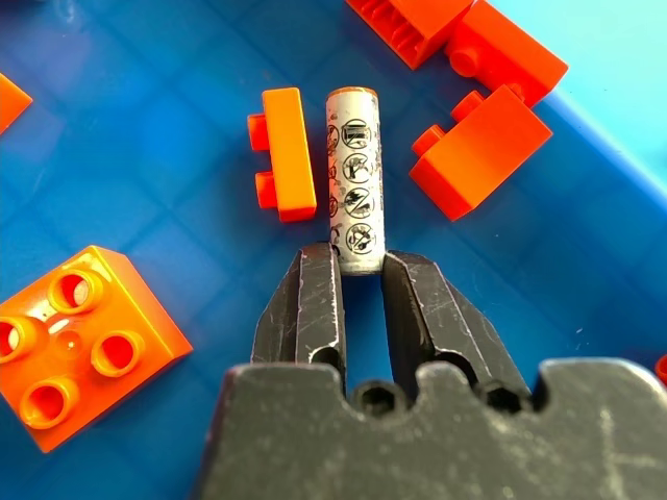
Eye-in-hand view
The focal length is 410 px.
> The spot at pixel (499,351) is how far from the camera in mm? Number only.
68
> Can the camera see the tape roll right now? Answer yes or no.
No.
> Can the camera see the printed silvery cylindrical battery right now? Answer yes or no.
Yes.
